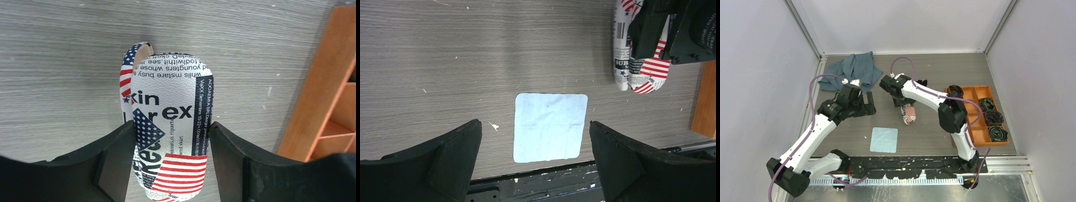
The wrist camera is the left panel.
[INFO] remaining stroke from the gripper tips to the orange divided tray at (323, 97) (centimetres): 8.4
[INFO] the orange divided tray at (323, 97) horizontal side vs hand: right
[INFO] distance, fingertips to the case at (172, 92) (centimetres): 3.7
